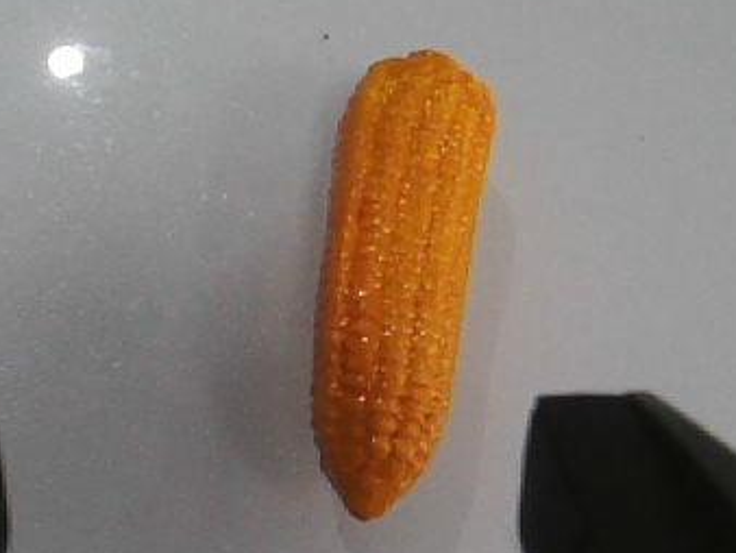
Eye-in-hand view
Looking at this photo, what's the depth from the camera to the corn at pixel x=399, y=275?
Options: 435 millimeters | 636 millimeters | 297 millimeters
297 millimeters
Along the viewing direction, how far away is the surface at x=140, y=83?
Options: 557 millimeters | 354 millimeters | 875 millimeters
354 millimeters
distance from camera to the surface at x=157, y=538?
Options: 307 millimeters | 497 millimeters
307 millimeters
